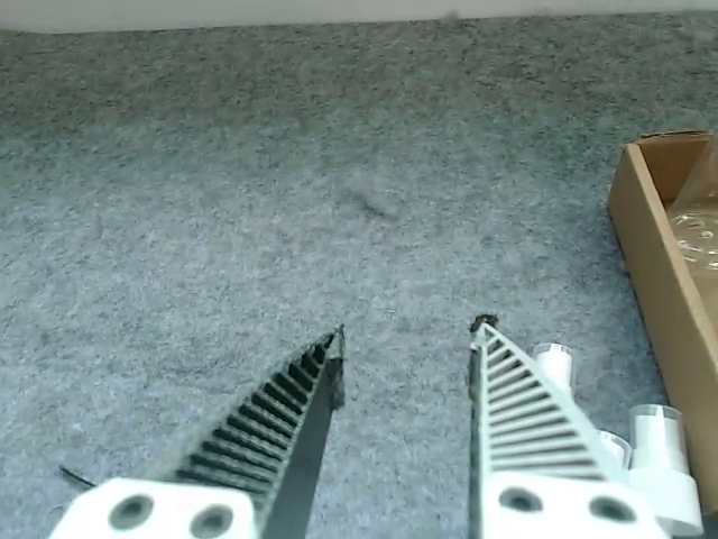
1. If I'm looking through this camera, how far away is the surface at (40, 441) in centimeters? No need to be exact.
23 cm
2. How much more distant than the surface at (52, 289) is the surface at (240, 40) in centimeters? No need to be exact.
12 cm
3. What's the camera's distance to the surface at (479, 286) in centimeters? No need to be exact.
25 cm
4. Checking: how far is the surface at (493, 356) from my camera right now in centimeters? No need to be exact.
11 cm
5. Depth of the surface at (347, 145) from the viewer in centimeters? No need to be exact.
31 cm
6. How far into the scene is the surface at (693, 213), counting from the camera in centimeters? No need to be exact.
25 cm
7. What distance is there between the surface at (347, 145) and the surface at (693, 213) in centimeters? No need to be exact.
19 cm
